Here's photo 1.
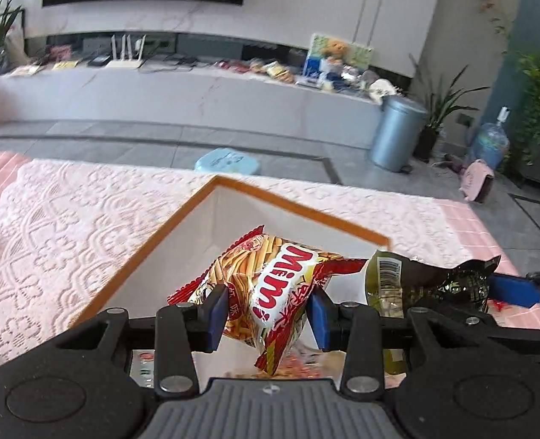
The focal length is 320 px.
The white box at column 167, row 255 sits 0.30 m from the camera.
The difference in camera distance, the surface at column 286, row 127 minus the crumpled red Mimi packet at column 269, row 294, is 1.58 m.
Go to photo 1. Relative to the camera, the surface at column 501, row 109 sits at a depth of 1.94 m.
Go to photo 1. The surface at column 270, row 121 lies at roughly 1.67 m from the camera.
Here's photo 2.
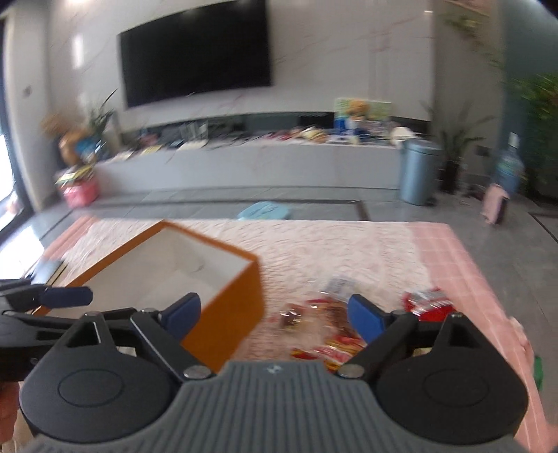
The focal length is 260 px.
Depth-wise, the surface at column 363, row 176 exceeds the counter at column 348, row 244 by 1.12 m.
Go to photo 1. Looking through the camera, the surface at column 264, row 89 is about 1.55 m away.
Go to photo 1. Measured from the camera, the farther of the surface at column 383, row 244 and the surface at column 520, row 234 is the surface at column 520, row 234.
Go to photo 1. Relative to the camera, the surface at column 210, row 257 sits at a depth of 0.41 m.
